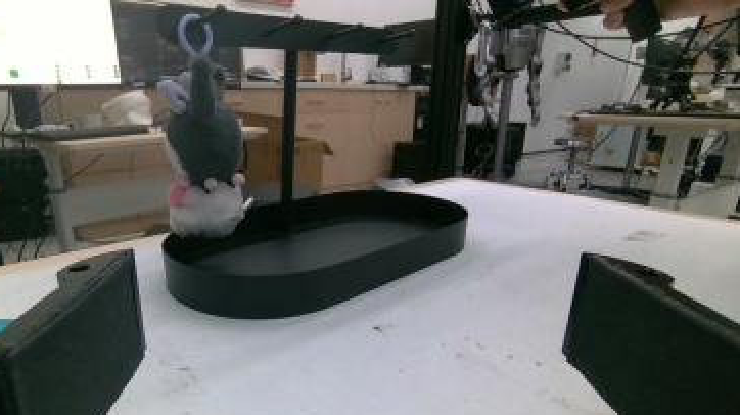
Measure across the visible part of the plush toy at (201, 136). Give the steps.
Actual span ≈ 12.6 cm
Edges: (195, 56), (210, 235)
Apparent span = sqrt((210 - 195)^2 + (235 - 56)^2) = 180 px
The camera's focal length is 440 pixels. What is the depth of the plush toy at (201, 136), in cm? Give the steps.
Depth = focal length * actual span / apparent span = 440 * 12.6 / 180 = 30.8 cm
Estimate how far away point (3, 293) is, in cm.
31.2
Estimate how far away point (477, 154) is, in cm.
406.6
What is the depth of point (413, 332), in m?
0.260
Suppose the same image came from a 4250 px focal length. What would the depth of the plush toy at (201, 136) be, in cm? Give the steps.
Depth = focal length * actual span / apparent span = 4250 * 12.6 / 180 = 297.5 cm
